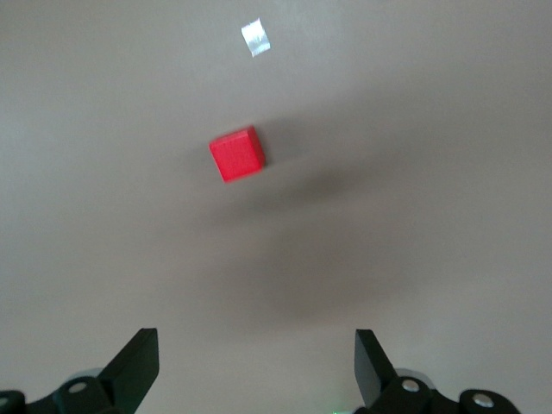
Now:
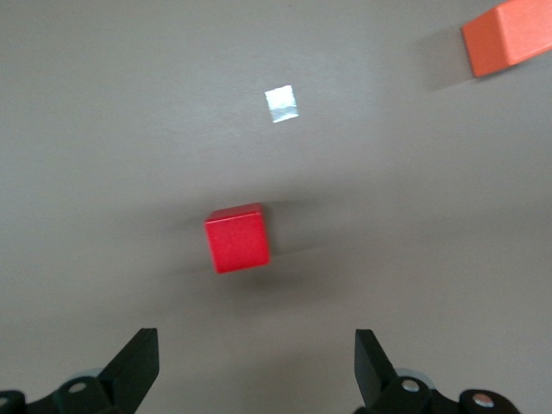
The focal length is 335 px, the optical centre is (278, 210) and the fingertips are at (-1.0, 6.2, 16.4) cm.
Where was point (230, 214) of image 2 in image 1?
[228, 137]
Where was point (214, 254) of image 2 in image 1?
[219, 168]
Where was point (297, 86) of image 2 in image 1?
[266, 19]
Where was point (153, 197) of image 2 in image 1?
[169, 132]
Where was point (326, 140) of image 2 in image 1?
[298, 63]
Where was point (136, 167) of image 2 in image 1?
[153, 110]
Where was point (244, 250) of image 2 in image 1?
[241, 162]
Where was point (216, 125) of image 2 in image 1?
[207, 65]
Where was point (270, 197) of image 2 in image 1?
[260, 120]
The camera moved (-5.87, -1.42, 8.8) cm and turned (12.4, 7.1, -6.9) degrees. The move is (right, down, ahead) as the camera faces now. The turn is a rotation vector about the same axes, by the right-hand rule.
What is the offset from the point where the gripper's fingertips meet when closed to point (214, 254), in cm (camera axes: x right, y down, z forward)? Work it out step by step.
Same point in image 1: (219, 168)
Lens distortion: small
With the camera's turn undone = (219, 168) rotated by (-12.4, -7.1, 6.9) degrees = (177, 231)
Shift in x = 177 - 214 = -37 px
Pixels from centre = 177 - 278 = -101 px
Depth = (focal length * move right - pixels from centre * move ahead) / shift = (335 * (-5.87) - (-101) * 8.8) / (-37) = (-1966.45 - (-888.8)) / (-37) = -1077.65 / (-37) = 29.1 cm
Right of the camera = (x - centre x) * depth / focal length = (214 - 278) * 29.1 / 335 = -5.6 cm
Down from the camera = (y - centre y) * depth / focal length = (254 - 210) * 29.1 / 335 = 3.8 cm
Offset = (right, down, depth) - fingertips = (-5.6, 3.8, 29.1) - (-1.0, 6.2, 16.4) = (-4.6, -2.4, 12.7) cm
Between the fingers? no
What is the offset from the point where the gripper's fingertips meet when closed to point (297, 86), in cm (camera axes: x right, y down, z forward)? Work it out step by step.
Same point in image 1: (266, 19)
Lens distortion: small
With the camera's turn undone = (266, 19) rotated by (-12.4, -7.1, 6.9) degrees = (244, 102)
Shift in x = 244 - 297 = -53 px
Pixels from centre = 244 - 278 = -34 px
Depth = (focal length * move right - pixels from centre * move ahead) / shift = (335 * (-5.87) - (-34) * 8.8) / (-53) = (-1966.45 - (-299.2)) / (-53) = -1667.25 / (-53) = 31.5 cm
Right of the camera = (x - centre x) * depth / focal length = (297 - 278) * 31.5 / 335 = 1.8 cm
Down from the camera = (y - centre y) * depth / focal length = (86 - 210) * 31.5 / 335 = -11.7 cm
Offset = (right, down, depth) - fingertips = (1.8, -11.7, 31.5) - (-1.0, 6.2, 16.4) = (2.8, -17.9, 15.1) cm
Between the fingers? no
